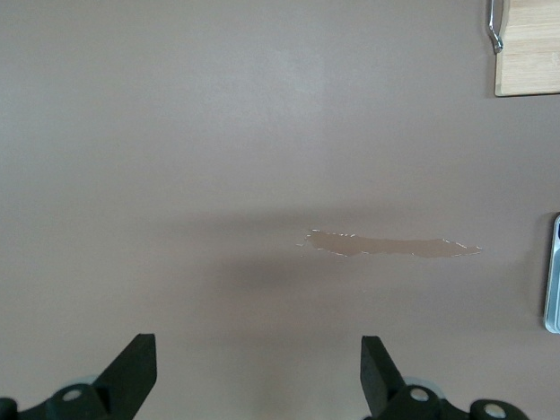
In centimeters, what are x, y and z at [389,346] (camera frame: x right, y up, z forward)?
(18.9, -23.6, 59.3)

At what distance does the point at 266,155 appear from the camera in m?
0.532

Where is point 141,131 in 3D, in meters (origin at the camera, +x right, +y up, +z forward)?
(-0.210, 0.119, 0.526)

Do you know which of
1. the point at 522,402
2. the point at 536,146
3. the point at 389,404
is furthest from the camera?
the point at 522,402

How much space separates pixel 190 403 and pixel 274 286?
273mm

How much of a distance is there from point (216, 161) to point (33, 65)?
11.78 inches

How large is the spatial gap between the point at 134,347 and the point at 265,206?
41.3cm

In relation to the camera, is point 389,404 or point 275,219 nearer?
point 389,404

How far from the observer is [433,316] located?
22.89 inches

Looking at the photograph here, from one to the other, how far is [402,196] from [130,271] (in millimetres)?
455

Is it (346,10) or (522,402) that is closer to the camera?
(346,10)

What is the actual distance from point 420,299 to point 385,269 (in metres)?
0.081

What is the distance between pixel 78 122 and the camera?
52.5cm

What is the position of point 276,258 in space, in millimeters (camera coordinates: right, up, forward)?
(-5, -79, 564)

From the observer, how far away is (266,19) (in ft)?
1.616

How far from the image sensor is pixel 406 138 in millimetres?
524

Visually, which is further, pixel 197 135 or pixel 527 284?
pixel 527 284

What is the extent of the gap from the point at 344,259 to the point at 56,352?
1.723ft

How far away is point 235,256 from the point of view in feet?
1.852

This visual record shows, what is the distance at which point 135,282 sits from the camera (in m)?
0.575

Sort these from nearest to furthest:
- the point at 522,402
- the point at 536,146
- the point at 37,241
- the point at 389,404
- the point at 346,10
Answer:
the point at 389,404, the point at 346,10, the point at 536,146, the point at 37,241, the point at 522,402

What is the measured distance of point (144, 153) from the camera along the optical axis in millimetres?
533

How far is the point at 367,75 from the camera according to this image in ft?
1.661
